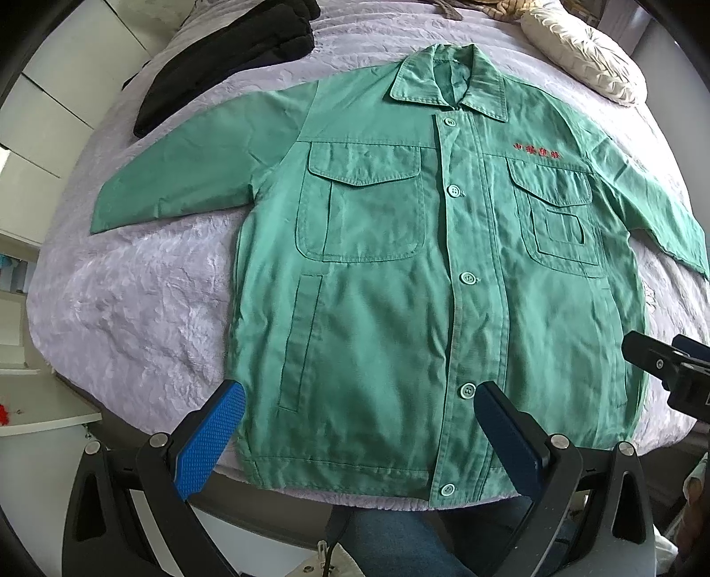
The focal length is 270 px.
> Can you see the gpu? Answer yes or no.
No.
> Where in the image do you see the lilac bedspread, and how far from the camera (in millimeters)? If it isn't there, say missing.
(x=133, y=301), 276 mm
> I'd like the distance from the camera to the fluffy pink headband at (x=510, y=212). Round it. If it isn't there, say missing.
missing
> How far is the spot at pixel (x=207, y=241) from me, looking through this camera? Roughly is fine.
288 mm.
